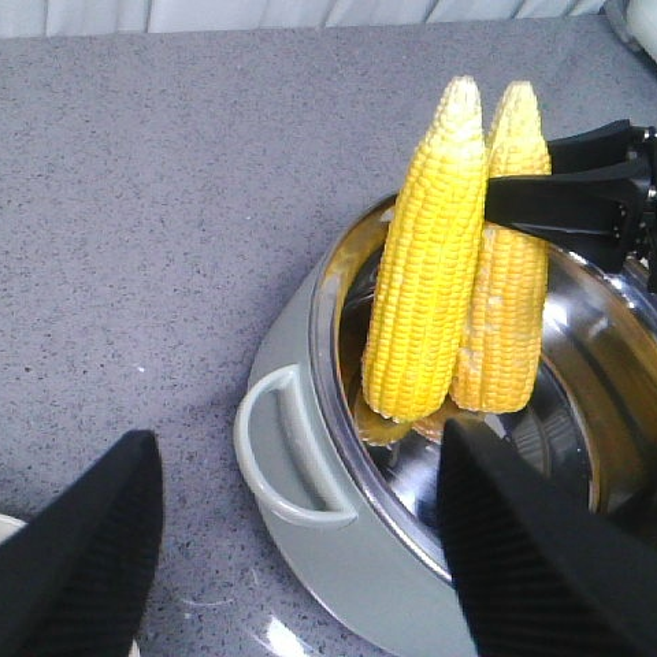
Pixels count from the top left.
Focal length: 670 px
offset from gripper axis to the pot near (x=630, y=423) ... 198 mm to the right, 140 mm down
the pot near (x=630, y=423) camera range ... 397 mm
